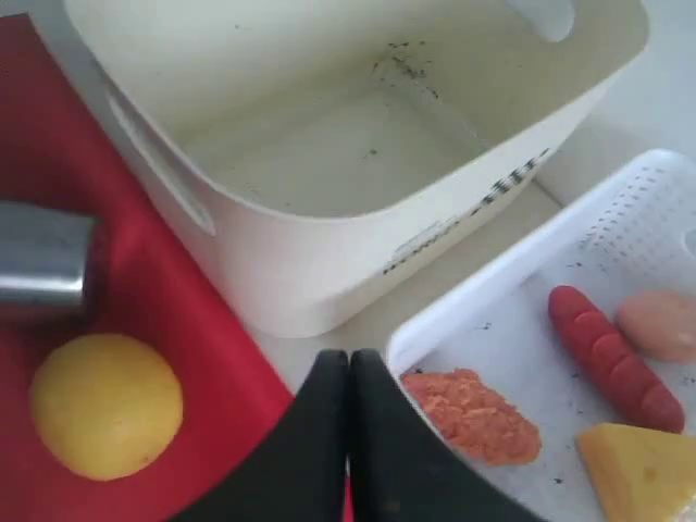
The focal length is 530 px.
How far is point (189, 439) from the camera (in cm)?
25.7
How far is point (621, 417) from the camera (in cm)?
30.3
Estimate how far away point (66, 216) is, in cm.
25.7
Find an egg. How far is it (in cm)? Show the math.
Pixel: (658, 320)
Opposite edges: (655, 291), (655, 358)
Apparent span = 358 - 291 = 67 px
Real span ≈ 4.0 cm
Depth = focal length · real span / apparent span = 530 · 4.0 / 67 = 31.6 cm
